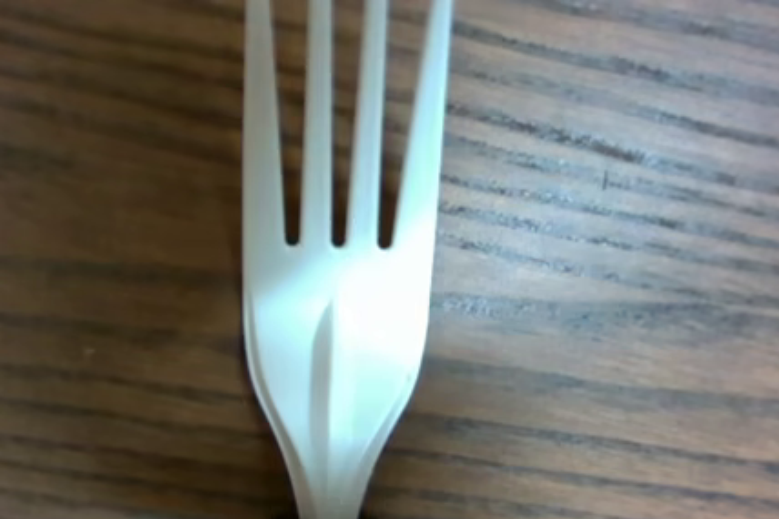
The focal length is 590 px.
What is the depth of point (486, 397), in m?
0.091
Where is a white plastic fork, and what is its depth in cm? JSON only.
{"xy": [333, 297], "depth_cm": 8.5}
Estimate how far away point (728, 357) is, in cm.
9.0
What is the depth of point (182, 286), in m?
0.088
